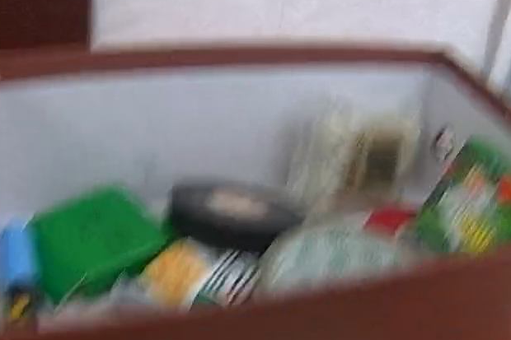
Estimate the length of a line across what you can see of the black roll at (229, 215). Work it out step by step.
True size ≈ 7.0 cm
Opposite edges: (167, 205), (296, 226)
Size in the image = √((296 - 167)² + (226 - 205)²) = 131 px
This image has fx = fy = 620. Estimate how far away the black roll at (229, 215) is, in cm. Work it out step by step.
Distance from the camera = focal length × true size / size in the image = 620 × 7.0 / 131 = 33.1 cm
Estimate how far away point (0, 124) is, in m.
0.281
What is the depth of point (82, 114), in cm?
30.5
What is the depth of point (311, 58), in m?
0.352
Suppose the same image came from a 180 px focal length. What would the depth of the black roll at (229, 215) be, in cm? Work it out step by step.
Distance from the camera = focal length × true size / size in the image = 180 × 7.0 / 131 = 9.6 cm
